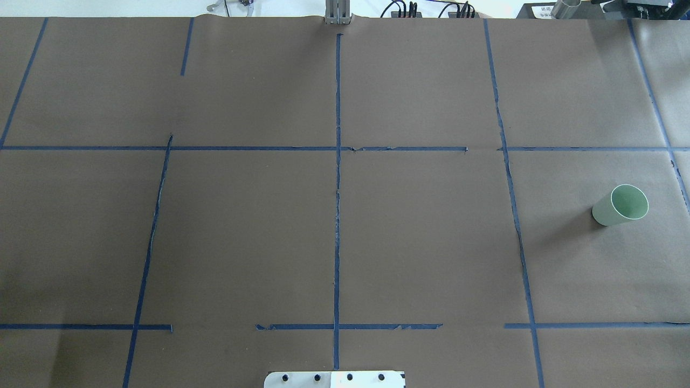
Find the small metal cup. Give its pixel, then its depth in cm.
(563, 9), 107.3 cm
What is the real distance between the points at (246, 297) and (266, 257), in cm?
9.2
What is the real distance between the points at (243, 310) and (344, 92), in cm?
57.2
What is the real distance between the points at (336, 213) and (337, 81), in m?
0.357
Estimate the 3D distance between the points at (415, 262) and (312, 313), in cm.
24.2
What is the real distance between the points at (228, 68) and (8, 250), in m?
0.635
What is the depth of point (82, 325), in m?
0.752
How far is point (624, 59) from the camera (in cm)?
99.0
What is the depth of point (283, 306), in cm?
76.8
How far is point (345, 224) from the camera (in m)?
0.830
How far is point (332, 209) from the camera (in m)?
0.843
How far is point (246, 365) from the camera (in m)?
0.733
